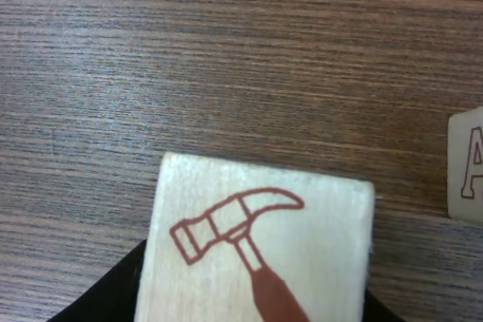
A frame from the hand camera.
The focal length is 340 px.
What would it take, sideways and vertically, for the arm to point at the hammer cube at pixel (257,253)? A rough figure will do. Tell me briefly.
0 inches to the right and 1 inch up, roughly.
